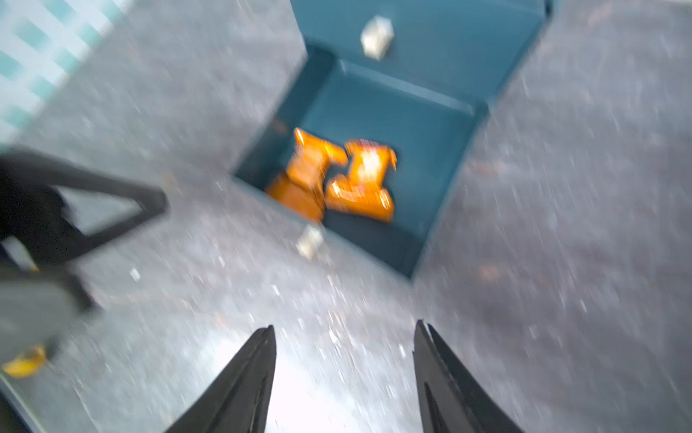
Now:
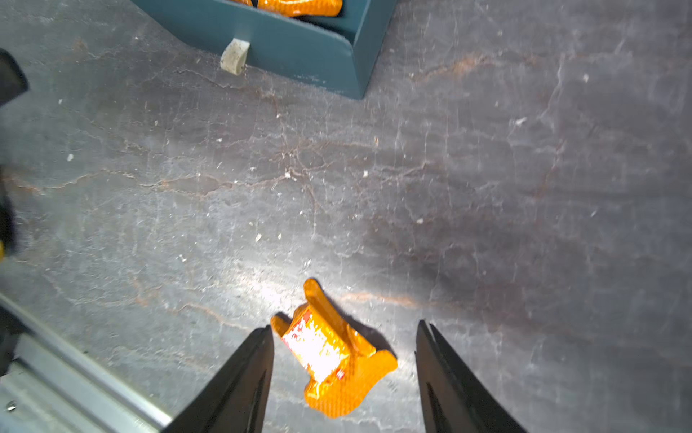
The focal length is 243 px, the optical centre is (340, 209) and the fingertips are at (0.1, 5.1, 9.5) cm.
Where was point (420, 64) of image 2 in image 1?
[451, 261]
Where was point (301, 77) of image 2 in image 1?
[354, 254]
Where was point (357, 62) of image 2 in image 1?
[405, 262]
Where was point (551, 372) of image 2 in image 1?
out of view
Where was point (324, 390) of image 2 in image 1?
out of view
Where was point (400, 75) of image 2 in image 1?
[434, 267]
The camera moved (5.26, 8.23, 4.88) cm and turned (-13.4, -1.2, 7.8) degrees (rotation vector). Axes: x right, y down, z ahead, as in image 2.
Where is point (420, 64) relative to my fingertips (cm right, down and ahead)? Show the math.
Same point in image 1: (451, 261)
Lens distortion: small, but non-square pixels can throw off triangulation
Estimated depth ≈ 19.1 cm
Right of the camera ≈ 6.3 cm
Down from the camera ≈ -10.7 cm
Offset = (right, down, depth) - fingertips = (6.3, -10.7, 19.1) - (0.1, 5.1, 9.5) = (6.2, -15.8, 9.6) cm
If I closed now, would that point be between the fingertips? no
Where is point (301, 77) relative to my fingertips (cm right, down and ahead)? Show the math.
Same point in image 1: (354, 254)
Lens distortion: small, but non-square pixels can throw off triangulation
Estimated depth ≈ 20.0 cm
Right of the camera ≈ -3.2 cm
Down from the camera ≈ -10.1 cm
Offset = (right, down, depth) - fingertips = (-3.2, -10.1, 20.0) - (0.1, 5.1, 9.5) = (-3.3, -15.2, 10.5) cm
If I closed now, would that point be between the fingertips? no
